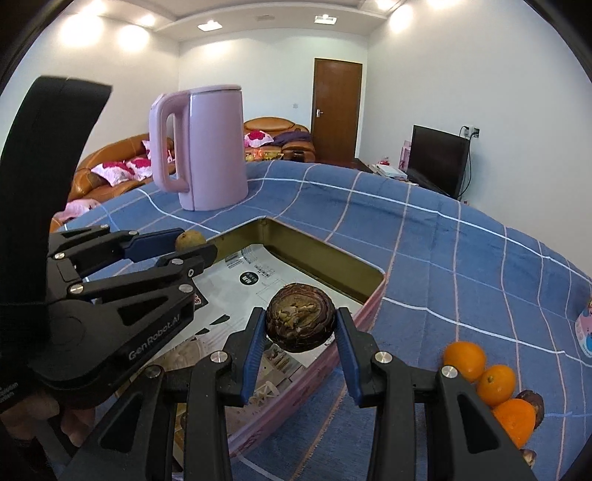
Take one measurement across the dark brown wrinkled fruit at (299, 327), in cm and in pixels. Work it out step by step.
Actual span ~ 3.6 cm
Edges: (299, 352), (301, 283)
Span in the image = sqrt((301 - 299)**2 + (352 - 283)**2) = 69 px
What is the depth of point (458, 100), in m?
1.12
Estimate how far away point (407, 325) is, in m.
0.18
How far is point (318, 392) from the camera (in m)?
0.14
